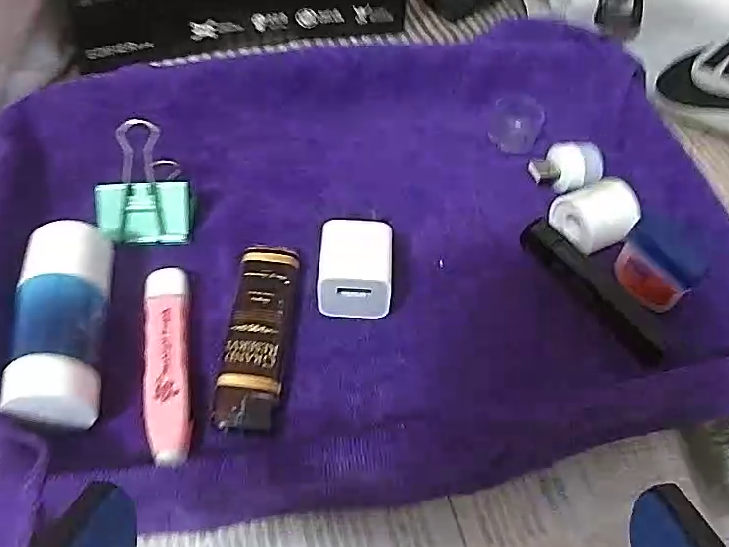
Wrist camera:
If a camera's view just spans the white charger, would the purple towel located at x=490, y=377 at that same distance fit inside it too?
no
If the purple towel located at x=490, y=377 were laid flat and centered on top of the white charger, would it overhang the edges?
yes
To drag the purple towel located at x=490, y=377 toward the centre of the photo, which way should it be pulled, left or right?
left
